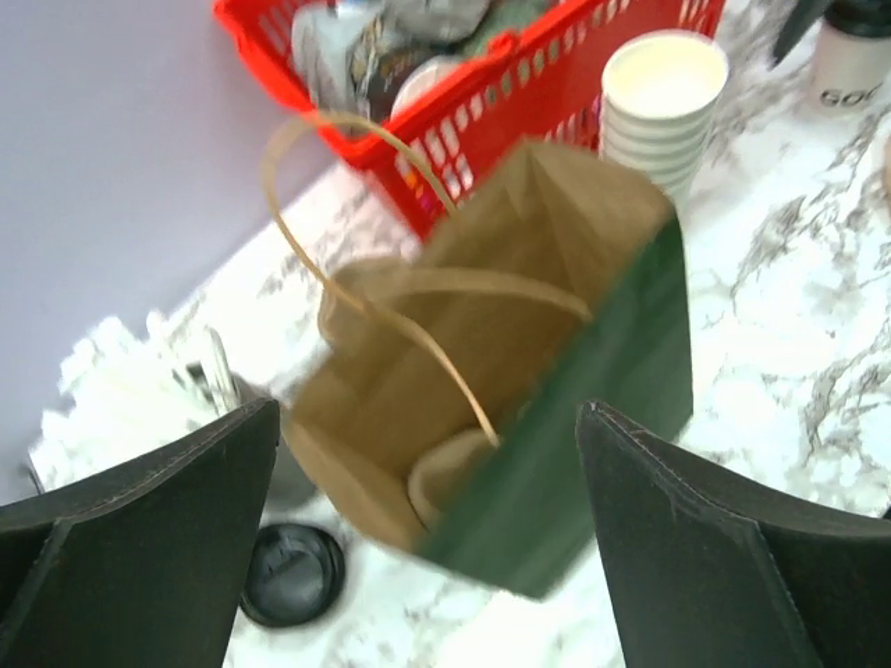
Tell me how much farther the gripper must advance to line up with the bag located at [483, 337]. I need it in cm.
16.6 centimetres

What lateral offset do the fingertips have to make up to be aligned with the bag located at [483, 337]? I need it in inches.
1.2 inches right

